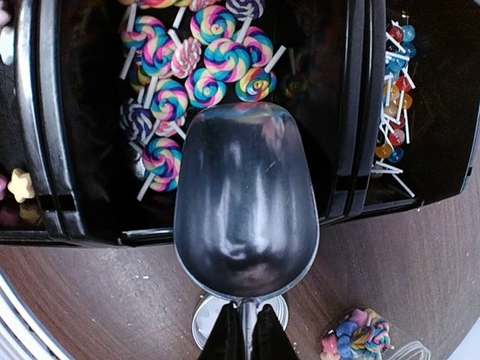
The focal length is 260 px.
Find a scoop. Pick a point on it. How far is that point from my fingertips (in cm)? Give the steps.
Where the fingertips would meet: pixel (248, 314), depth ≈ 9.2 cm
Scoop: pixel (247, 230), depth ≈ 9.5 cm
Ahead = object depth - fingertip depth = 9.5 - 9.2 = 0.3 cm
Right of the fingertips ≈ 0.0 cm
Down from the fingertips ≈ -3.5 cm
Straight-line distance = √(ahead² + right² + down²) = √(0.3² + 0.0² + (-3.5)²) = 3.5 cm
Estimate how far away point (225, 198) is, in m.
0.099
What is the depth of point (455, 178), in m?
0.146
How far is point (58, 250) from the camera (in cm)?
16.0
